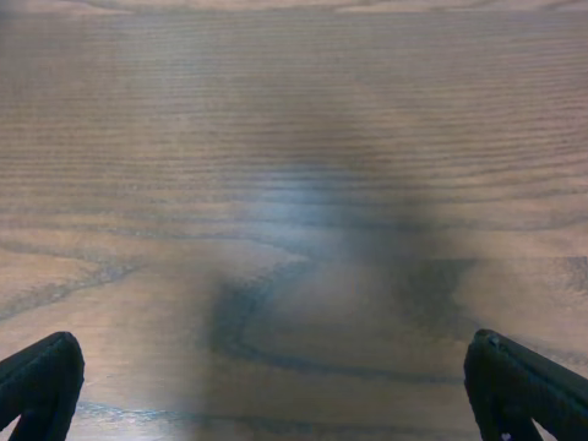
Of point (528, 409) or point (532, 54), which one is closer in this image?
point (528, 409)

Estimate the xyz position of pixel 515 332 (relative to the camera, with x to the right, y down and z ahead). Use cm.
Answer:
(9.8, 5.0, 18.2)

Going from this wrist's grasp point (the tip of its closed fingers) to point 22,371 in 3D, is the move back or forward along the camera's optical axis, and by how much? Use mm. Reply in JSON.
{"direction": "back", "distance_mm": 24}

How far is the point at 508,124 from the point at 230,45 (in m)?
0.172

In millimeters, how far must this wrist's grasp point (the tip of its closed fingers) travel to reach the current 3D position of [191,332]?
88

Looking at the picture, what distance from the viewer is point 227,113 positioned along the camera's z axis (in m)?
0.226

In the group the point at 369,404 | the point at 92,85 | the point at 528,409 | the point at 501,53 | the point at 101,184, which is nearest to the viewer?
the point at 528,409

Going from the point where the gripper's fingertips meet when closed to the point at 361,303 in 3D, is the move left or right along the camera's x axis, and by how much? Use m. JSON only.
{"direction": "right", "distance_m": 0.037}

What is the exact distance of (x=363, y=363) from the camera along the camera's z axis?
17.2cm

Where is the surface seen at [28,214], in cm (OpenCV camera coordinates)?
(-13.3, -0.3, 19.1)

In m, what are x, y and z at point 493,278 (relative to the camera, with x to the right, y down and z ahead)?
(0.093, 0.027, 0.192)

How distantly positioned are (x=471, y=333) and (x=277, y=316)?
0.282 ft

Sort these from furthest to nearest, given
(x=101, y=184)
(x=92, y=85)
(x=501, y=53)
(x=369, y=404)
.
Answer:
(x=501, y=53) > (x=92, y=85) > (x=101, y=184) > (x=369, y=404)

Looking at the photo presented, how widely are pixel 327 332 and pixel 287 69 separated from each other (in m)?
0.158

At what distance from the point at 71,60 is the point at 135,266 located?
14.7cm

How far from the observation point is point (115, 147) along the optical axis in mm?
211

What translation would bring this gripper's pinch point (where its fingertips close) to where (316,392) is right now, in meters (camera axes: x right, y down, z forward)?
(0.015, 0.037, 0.071)

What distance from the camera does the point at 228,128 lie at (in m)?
0.221

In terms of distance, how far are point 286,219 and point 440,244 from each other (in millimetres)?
76

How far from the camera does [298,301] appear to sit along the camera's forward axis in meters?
0.181

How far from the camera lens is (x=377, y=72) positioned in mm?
245

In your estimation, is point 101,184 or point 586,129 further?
point 586,129

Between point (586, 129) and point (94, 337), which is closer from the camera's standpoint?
point (94, 337)

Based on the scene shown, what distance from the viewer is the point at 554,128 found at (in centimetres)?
23.4

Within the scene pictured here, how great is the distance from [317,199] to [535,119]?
139 millimetres

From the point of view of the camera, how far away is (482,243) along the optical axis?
0.654 feet

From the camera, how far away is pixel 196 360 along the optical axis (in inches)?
6.59
